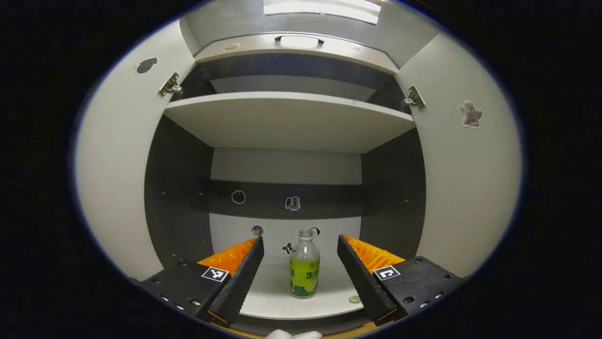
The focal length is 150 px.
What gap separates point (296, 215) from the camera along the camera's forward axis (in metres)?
0.41

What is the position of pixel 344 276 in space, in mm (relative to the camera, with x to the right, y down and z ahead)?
(120, 355, 340)

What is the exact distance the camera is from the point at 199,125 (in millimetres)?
246

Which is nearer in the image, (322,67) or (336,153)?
(322,67)

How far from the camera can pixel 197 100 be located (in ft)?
0.55

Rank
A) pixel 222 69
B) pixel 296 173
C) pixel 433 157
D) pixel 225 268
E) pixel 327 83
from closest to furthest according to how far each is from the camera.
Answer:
pixel 225 268 < pixel 433 157 < pixel 222 69 < pixel 327 83 < pixel 296 173

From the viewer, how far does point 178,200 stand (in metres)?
0.23

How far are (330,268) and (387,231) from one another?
0.823 ft

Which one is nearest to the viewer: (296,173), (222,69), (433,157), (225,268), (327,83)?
(225,268)

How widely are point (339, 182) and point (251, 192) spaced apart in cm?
25.5

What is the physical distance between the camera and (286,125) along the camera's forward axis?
10.99 inches

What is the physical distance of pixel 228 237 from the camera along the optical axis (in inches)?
14.66

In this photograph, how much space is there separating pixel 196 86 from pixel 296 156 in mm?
348

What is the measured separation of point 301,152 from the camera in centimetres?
43.5

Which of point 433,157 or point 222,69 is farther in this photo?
point 222,69

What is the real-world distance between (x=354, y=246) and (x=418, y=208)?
0.629 ft

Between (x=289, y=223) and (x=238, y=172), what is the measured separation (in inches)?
8.59

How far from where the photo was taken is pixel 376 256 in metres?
0.09

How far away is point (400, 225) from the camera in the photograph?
10.17 inches

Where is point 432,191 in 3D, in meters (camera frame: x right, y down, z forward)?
(0.214, 0.037, 0.182)

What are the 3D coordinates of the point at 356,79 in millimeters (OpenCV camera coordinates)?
(129, -259, 293)

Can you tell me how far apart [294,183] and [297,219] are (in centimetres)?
11.5
